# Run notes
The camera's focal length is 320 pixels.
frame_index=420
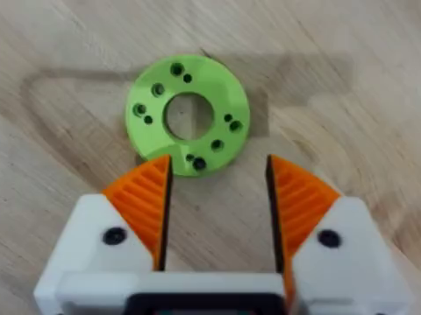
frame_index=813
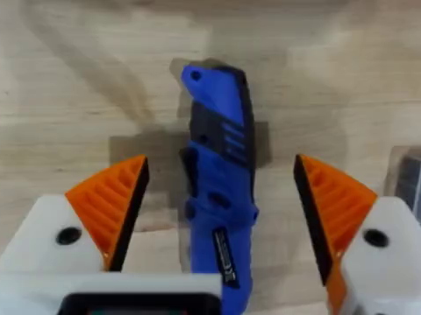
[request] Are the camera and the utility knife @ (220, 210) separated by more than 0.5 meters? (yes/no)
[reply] No
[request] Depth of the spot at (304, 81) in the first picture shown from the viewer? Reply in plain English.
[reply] That's 0.250 meters.
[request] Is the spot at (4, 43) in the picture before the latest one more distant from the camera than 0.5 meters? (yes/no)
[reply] No
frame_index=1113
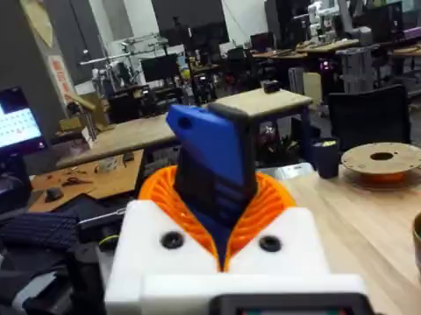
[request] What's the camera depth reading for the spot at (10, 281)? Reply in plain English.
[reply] Close to 0.436 meters.
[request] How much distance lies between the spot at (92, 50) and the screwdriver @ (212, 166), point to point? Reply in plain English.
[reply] The distance is about 6.567 meters.
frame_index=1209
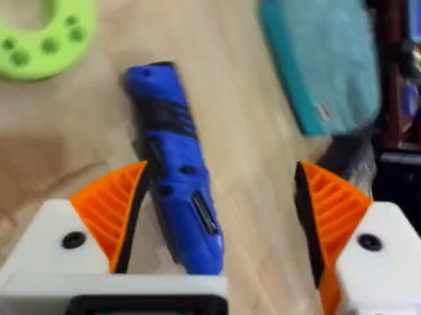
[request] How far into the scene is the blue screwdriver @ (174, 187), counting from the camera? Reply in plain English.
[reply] The camera is 0.258 meters from the blue screwdriver @ (174, 187).
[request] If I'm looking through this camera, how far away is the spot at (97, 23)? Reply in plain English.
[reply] Roughly 0.234 meters from the viewpoint.
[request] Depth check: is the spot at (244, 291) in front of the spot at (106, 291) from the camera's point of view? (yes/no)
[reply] No
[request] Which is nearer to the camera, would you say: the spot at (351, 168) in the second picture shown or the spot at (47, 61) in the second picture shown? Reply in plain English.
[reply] The spot at (47, 61) in the second picture shown, by the look of it.
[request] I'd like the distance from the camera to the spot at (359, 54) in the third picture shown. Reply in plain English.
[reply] The spot at (359, 54) in the third picture shown sits about 3.851 meters away.
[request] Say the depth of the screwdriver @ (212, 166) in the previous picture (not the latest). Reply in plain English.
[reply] The camera is 0.167 meters from the screwdriver @ (212, 166) in the previous picture (not the latest).
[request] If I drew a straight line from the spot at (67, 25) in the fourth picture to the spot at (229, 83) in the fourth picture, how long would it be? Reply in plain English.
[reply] That's roughly 0.179 meters.
